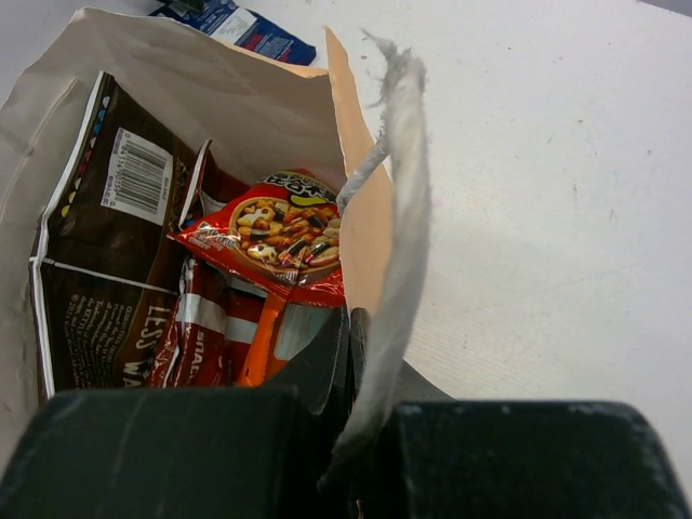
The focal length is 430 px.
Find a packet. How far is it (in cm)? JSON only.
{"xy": [104, 264], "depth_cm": 20.3}
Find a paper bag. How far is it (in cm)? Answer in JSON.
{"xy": [273, 116], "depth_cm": 20.7}
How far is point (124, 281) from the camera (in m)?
0.211
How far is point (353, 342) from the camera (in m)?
0.109
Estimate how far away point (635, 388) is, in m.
0.376
